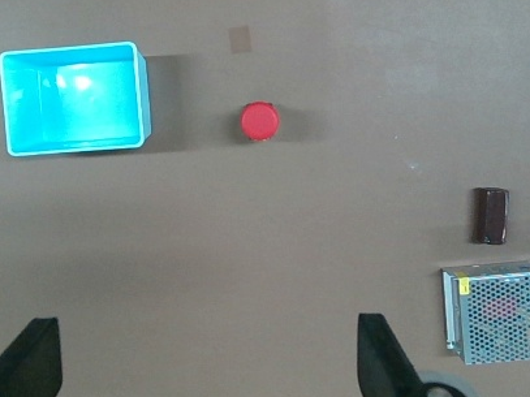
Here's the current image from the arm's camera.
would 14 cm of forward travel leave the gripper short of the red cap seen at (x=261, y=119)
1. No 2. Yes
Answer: 2
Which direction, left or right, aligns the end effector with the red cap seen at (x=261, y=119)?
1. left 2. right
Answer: 2
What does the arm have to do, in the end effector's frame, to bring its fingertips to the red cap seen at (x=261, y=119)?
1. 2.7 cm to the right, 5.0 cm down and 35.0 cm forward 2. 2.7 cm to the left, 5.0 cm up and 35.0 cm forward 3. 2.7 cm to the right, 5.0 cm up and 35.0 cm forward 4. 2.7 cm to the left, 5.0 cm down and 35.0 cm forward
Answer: 3
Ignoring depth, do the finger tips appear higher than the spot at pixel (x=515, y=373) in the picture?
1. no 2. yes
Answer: 2
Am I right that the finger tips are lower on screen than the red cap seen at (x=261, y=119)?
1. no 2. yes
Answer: 2
